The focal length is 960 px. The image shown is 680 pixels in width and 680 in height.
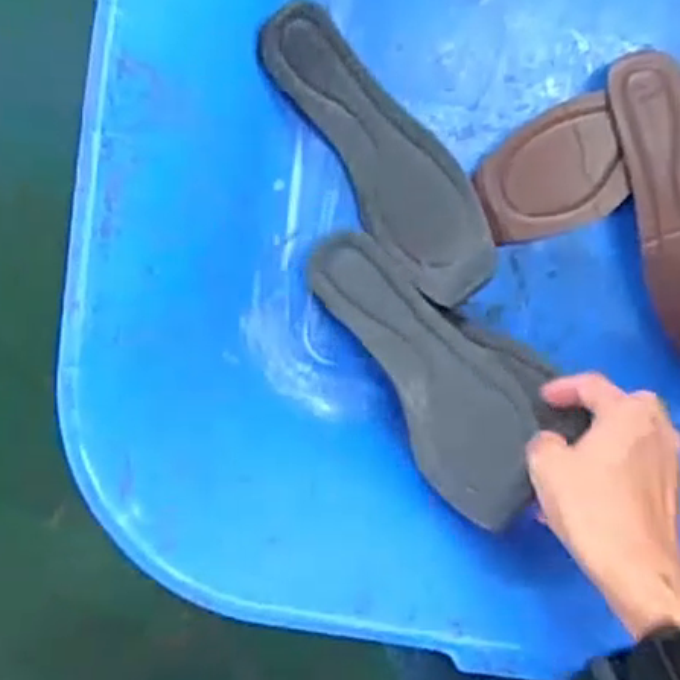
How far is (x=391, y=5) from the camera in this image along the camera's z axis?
605mm

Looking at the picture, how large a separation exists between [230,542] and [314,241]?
0.21 m

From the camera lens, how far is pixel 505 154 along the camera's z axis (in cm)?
60.8

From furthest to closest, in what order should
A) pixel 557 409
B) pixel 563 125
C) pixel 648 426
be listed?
pixel 563 125, pixel 557 409, pixel 648 426

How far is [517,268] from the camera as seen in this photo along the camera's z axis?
25.03 inches

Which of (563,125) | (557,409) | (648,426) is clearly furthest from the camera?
(563,125)

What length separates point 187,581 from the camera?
49.5 cm

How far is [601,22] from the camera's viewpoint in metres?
0.61

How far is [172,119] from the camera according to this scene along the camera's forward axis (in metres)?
0.52

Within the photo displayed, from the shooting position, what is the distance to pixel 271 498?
53.9 cm

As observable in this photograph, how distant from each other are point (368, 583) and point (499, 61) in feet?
1.11

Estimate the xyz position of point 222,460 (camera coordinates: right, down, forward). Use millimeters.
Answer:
(-65, 66, 540)

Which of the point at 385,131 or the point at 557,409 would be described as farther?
the point at 385,131

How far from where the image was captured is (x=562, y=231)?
1.996 ft

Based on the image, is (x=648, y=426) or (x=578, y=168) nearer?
(x=648, y=426)

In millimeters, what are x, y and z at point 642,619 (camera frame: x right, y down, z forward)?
(124, 115, 395)

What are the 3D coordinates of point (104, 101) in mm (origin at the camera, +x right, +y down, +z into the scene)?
(-116, -118, 470)

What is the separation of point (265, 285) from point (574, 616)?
27.7 centimetres

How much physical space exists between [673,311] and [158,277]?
0.32m

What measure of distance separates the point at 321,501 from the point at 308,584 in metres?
0.05

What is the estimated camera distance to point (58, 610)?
3.908 ft

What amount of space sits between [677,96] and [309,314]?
0.894 feet

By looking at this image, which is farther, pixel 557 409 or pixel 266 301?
pixel 266 301
